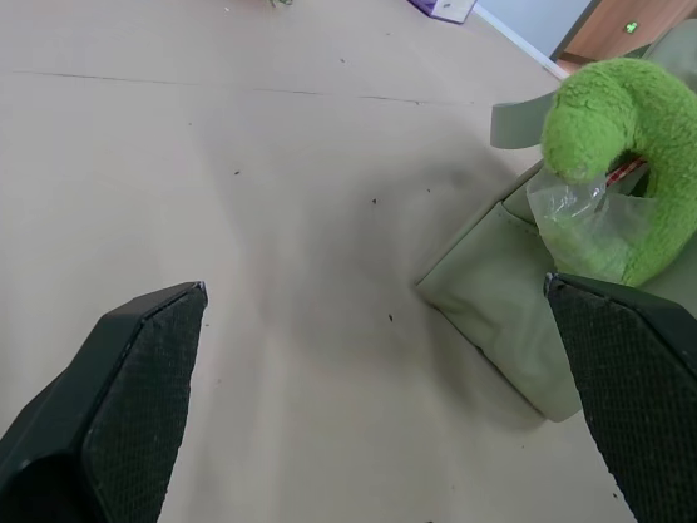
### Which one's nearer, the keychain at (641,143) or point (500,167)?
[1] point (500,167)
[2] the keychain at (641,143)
2

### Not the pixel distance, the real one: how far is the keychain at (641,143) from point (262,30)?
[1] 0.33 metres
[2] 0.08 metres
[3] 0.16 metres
1

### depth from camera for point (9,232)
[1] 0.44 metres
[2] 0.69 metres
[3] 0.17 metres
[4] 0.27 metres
3

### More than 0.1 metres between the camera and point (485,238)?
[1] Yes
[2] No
1

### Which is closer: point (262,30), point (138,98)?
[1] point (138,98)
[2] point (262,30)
1

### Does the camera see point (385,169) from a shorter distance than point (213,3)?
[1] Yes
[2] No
1

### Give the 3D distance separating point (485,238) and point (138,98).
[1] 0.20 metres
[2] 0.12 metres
1

